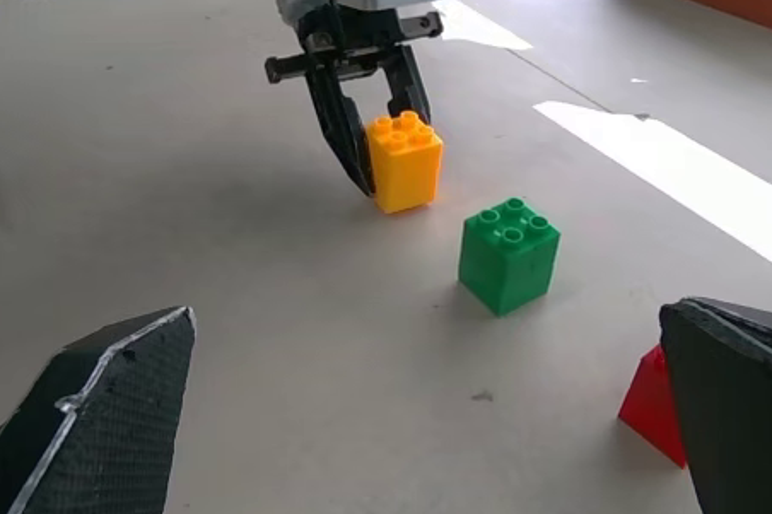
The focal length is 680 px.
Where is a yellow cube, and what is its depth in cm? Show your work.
Position in the image: (405, 147)
Edges: (401, 115), (412, 207)
Apparent span = sqrt((412 - 401)^2 + (207 - 115)^2) = 93 px
Real span: about 4.7 cm
Depth = focal length * real span / apparent span = 680 * 4.7 / 93 = 34.4 cm
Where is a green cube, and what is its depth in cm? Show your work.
Position in the image: (508, 246)
Edges: (469, 216), (544, 291)
Apparent span = sqrt((544 - 469)^2 + (291 - 216)^2) = 106 px
Real span: about 4.7 cm
Depth = focal length * real span / apparent span = 680 * 4.7 / 106 = 30.2 cm
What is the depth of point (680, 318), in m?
0.094
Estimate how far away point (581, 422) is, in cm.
25.3
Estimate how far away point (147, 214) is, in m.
0.352
